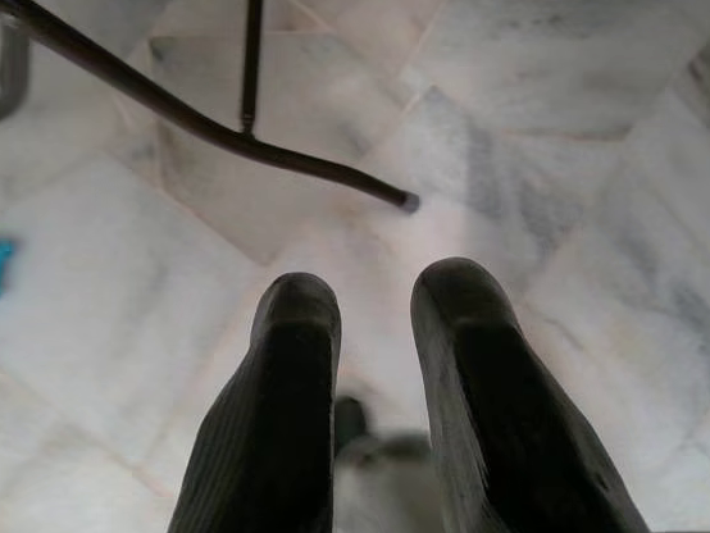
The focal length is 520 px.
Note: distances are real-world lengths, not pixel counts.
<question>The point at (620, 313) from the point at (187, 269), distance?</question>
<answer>542mm</answer>
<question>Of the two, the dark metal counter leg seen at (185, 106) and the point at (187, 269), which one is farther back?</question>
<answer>The point at (187, 269)</answer>
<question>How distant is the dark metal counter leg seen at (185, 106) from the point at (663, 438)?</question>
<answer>670mm</answer>
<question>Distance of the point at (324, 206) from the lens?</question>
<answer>666mm</answer>
